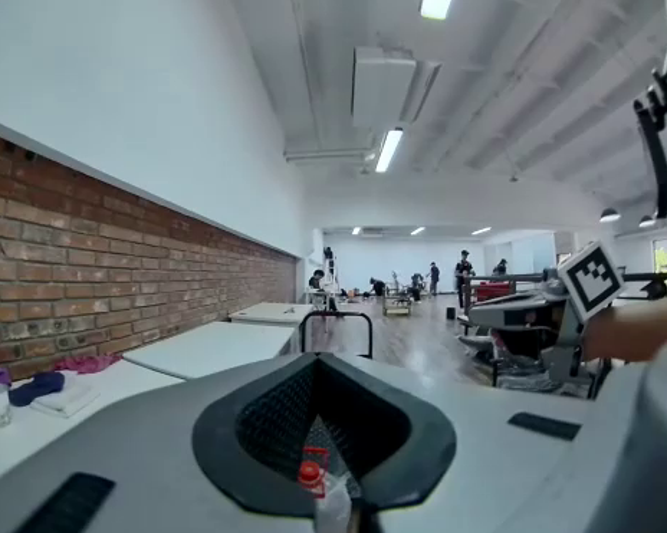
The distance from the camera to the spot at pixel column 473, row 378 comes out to 198 centimetres.
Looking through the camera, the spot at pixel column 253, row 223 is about 181 centimetres away.
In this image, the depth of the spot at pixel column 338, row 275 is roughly 572 centimetres.
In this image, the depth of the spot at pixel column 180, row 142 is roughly 79 centimetres.
